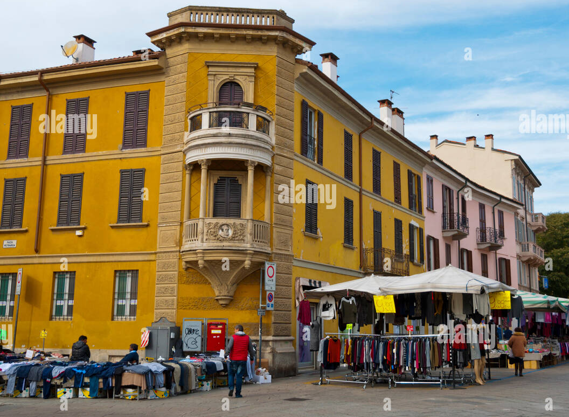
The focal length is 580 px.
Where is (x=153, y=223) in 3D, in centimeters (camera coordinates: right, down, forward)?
(-448, 51, 2011)

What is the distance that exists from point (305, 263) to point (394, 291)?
19.6ft

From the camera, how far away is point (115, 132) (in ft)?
70.7

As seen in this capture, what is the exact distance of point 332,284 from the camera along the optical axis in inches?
914

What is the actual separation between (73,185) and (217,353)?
28.3 feet

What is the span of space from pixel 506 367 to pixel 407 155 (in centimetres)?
1249

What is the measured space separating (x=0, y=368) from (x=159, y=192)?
25.6 ft

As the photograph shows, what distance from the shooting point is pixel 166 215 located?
19859 mm

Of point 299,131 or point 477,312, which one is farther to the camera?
point 299,131

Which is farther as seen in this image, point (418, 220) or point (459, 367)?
point (418, 220)

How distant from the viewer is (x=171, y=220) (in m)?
19.7

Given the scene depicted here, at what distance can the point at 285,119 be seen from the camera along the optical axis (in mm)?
20786

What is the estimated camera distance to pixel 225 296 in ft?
61.7

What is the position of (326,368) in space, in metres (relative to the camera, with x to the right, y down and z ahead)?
(1.20, 4.57, 16.46)

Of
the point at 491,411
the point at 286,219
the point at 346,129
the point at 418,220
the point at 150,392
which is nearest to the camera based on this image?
the point at 491,411

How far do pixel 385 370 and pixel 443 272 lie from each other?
10.4ft

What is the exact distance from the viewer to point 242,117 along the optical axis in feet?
63.0

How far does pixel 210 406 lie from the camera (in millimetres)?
12114

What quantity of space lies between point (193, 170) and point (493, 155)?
103 ft

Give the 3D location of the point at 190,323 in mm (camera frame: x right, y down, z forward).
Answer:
(-3042, 3730, 18844)

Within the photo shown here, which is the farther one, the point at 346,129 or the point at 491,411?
the point at 346,129

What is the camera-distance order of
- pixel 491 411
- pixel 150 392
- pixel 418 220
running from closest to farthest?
pixel 491 411 < pixel 150 392 < pixel 418 220

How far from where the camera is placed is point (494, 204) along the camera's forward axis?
40894mm
